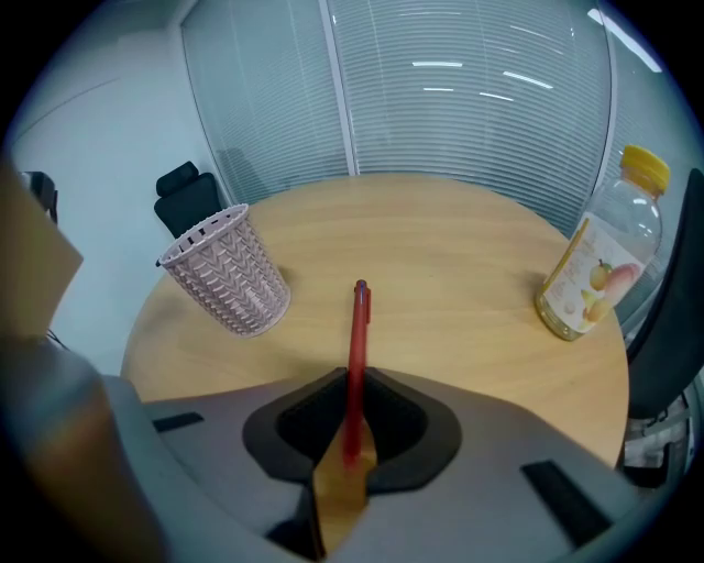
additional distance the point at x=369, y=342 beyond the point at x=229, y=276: 0.026 metres.
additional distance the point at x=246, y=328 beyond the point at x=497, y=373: 0.046 metres.
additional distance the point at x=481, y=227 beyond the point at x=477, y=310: 0.104 metres.
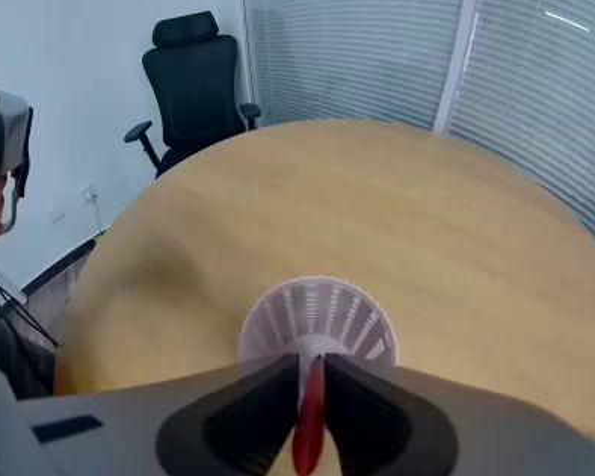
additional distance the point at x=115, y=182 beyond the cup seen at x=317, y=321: 1.065 metres.
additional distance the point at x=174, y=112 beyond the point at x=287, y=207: 0.753 metres.
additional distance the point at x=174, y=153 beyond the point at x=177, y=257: 0.872 metres.
